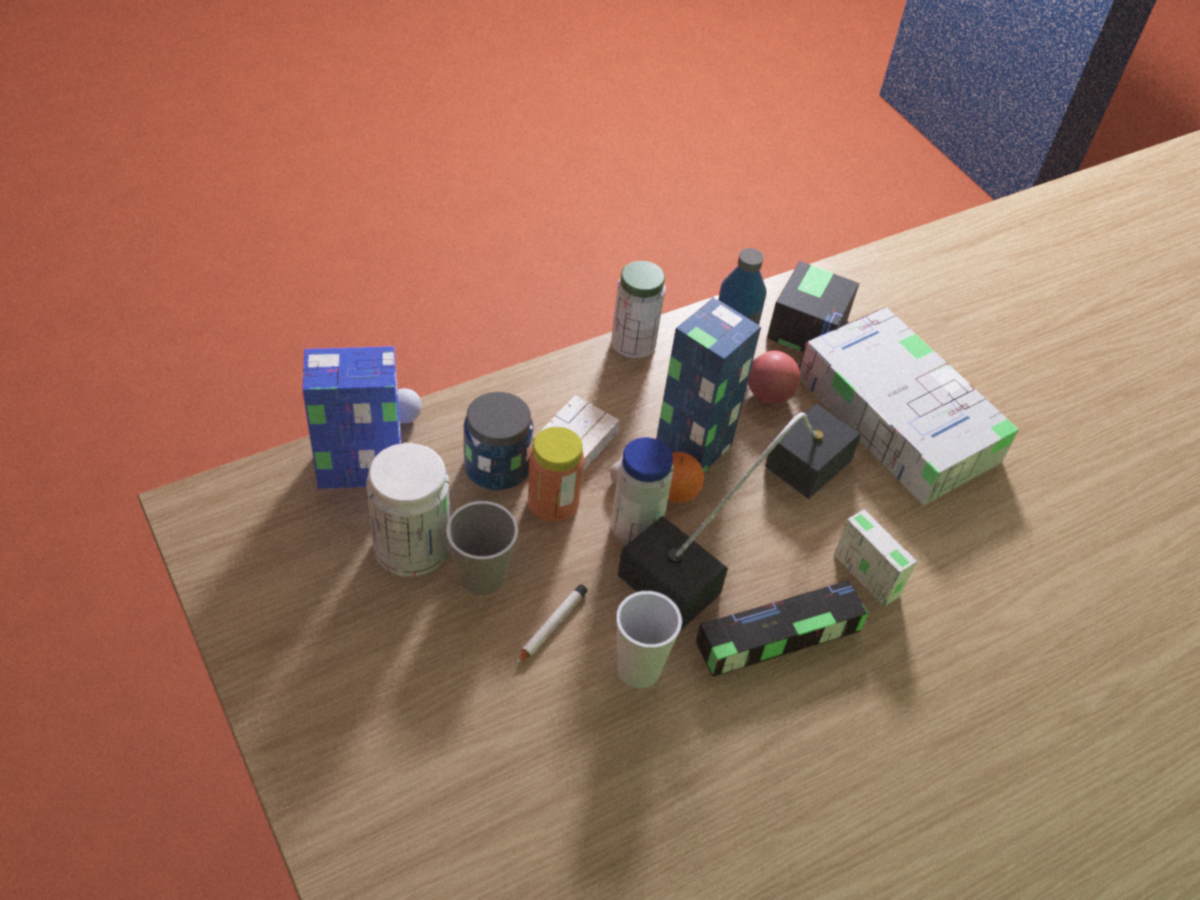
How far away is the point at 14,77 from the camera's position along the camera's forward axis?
2.967 meters

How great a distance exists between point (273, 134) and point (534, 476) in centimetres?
181.7

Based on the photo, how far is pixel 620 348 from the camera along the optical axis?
5.338 feet

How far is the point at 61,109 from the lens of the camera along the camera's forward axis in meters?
2.904

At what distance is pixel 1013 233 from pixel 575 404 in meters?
0.771

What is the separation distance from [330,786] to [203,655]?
0.207 m

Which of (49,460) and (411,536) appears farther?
(49,460)

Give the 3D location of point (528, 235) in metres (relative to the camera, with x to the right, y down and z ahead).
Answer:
(-0.158, -0.473, 2.751)

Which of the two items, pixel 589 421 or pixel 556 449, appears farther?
pixel 589 421

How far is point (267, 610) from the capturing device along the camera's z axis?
1355 millimetres

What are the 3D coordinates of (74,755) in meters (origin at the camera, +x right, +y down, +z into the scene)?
(-0.805, 0.468, 1.910)

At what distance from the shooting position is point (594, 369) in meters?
1.621

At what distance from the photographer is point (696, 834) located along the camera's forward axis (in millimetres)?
1232

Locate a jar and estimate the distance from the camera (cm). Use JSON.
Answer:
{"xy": [555, 473], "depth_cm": 138.8}

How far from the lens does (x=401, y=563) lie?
4.497 ft

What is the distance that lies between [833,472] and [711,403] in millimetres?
206

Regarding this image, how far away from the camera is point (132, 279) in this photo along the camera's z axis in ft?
8.429

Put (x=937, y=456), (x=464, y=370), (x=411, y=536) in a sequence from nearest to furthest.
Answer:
(x=411, y=536), (x=937, y=456), (x=464, y=370)
